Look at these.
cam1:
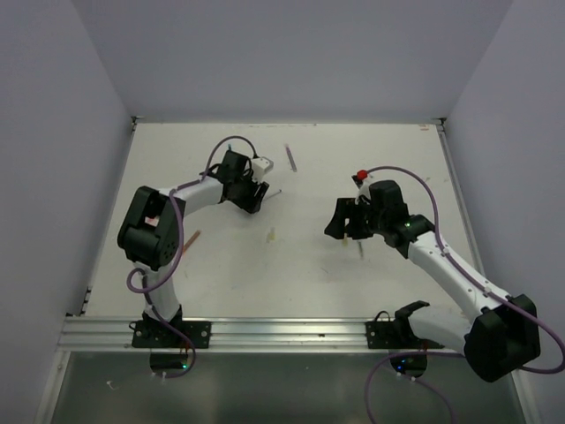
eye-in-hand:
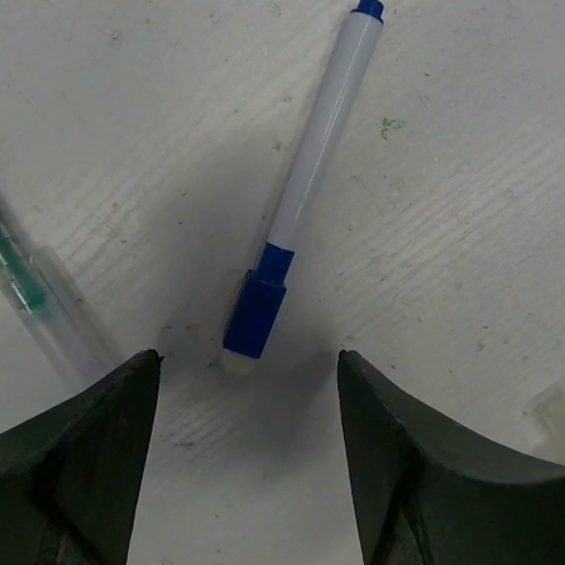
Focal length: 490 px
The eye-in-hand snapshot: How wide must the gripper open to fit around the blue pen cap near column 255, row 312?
1.2 cm.
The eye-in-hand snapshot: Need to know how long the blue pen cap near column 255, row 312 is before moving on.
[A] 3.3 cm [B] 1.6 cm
A
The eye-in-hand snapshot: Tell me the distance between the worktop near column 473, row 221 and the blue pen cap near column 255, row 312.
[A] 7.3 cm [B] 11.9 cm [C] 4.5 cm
A
